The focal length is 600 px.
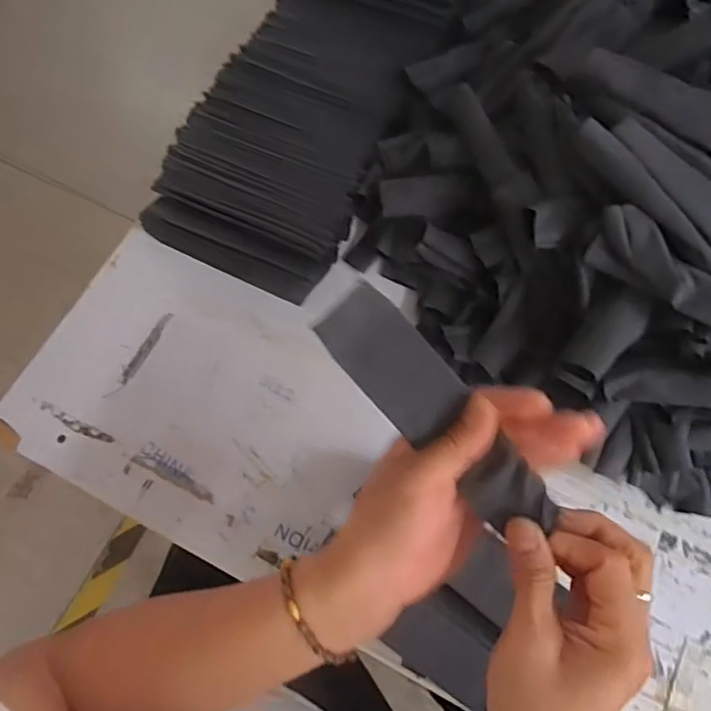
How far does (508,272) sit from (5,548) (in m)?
1.235

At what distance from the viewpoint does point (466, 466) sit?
12.77 inches

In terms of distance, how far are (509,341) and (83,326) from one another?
0.404 meters

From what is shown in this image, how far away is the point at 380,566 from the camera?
1.062 feet

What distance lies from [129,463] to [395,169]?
37.6 cm

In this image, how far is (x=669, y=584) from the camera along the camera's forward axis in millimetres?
500

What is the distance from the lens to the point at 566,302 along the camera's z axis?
1.692ft

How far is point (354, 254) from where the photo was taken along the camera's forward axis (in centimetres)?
61.0

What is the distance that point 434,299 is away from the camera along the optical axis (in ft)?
1.893

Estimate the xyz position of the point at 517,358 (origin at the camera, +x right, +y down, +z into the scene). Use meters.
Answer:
(0.149, 0.003, 0.547)

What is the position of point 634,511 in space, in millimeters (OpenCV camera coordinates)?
(245, 137, 525)

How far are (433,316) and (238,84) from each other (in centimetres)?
32.7

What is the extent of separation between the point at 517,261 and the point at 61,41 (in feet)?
7.094

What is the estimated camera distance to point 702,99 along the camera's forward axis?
48.8 centimetres

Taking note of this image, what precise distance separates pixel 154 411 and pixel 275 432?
11.6 cm

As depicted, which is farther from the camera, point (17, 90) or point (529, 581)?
point (17, 90)

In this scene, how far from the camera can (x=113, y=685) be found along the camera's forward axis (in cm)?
33.8

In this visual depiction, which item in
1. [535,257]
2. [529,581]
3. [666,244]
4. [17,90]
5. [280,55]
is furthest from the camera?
[17,90]

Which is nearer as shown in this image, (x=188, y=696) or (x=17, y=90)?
(x=188, y=696)

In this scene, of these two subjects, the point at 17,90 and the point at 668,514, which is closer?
the point at 668,514

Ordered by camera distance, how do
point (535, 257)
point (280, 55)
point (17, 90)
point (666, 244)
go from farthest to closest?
point (17, 90)
point (280, 55)
point (535, 257)
point (666, 244)

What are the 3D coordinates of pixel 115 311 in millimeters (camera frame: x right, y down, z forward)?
(-234, -43, 584)

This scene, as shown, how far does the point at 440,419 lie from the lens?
332mm
